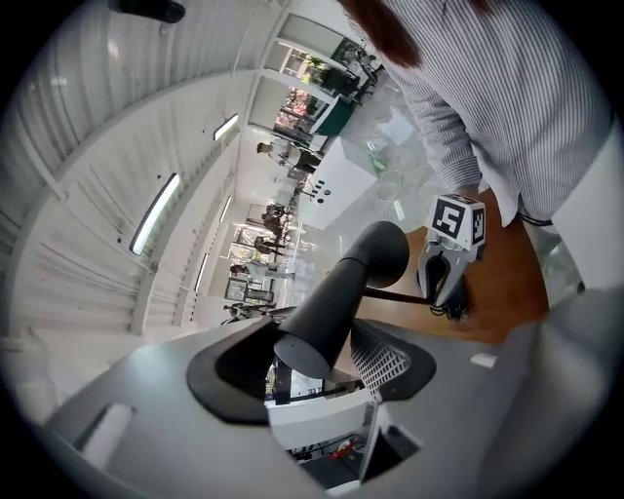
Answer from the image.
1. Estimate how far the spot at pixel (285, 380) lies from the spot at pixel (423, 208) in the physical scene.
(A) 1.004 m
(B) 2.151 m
B
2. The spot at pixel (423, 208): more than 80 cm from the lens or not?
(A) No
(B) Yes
B
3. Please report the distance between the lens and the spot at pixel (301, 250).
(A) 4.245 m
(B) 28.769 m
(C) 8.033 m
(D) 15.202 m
A
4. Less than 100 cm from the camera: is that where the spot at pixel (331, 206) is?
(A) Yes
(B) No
B
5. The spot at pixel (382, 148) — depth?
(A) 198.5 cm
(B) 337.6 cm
A
